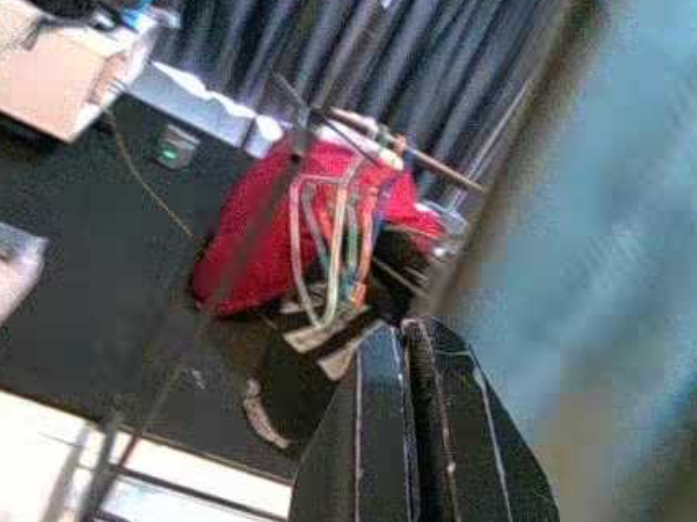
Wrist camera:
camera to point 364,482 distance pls 7.1 centimeters
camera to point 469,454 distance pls 7.4 centimeters
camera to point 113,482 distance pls 97.0 centimeters
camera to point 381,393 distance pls 8.3 centimeters
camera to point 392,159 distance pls 90.9 centimeters
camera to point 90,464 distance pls 119.9 centimeters
